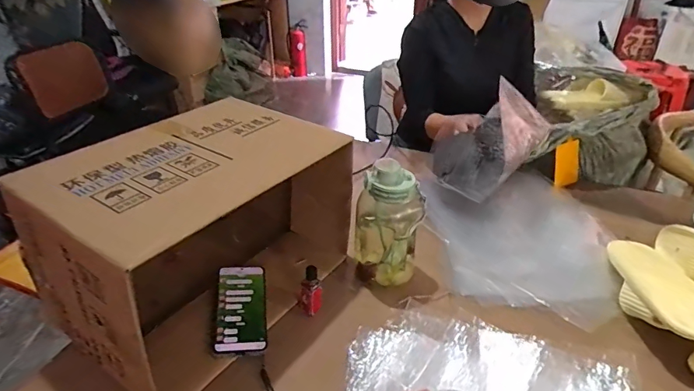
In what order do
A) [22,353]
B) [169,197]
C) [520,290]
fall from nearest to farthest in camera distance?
1. [169,197]
2. [520,290]
3. [22,353]

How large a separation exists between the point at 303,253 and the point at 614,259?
0.547 metres

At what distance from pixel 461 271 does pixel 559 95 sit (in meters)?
0.715

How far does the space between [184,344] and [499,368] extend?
1.425ft

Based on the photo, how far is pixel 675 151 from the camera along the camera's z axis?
1069 mm

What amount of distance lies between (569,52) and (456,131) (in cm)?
167.8

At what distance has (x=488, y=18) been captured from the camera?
46.58 inches

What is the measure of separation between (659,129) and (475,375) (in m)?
0.956

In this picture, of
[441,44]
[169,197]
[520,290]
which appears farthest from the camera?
[441,44]

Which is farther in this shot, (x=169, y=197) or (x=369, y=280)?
(x=369, y=280)

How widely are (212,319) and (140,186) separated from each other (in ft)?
0.763

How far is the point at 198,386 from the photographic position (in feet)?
1.894

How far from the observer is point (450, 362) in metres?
0.601

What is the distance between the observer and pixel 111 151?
68.7 cm

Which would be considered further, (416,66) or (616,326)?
(416,66)

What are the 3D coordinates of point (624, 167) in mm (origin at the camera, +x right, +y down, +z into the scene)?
(696, -69, 1106)

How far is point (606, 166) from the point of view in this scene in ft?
3.629

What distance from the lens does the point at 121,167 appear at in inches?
23.14

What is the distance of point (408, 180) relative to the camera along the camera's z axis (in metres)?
0.688

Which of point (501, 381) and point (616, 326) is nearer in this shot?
point (501, 381)

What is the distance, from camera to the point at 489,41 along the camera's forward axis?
3.954 ft

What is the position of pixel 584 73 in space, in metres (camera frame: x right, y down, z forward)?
(0.723, -0.370, 1.340)

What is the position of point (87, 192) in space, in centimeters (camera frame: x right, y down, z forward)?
(-31.6, -0.3, 53.6)
